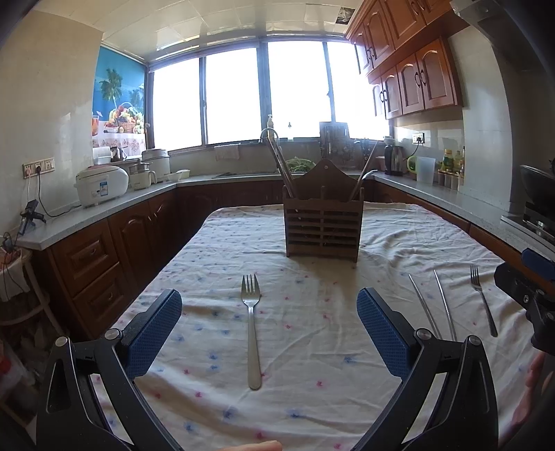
The rice cooker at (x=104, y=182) would linger in the frame longest under a pan in which direction, right or left?
left
If each half of the frame held a separate inventory, which half's inventory, right or left, would contain the rice cooker?
left
